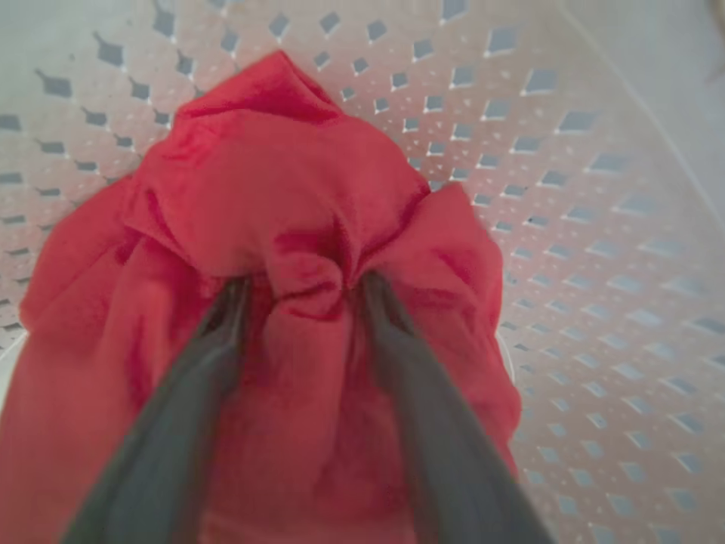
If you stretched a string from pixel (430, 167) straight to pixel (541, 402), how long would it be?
120 mm

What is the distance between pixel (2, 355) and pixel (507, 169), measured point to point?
223 mm

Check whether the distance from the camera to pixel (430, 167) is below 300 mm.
yes

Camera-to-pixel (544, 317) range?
173 mm

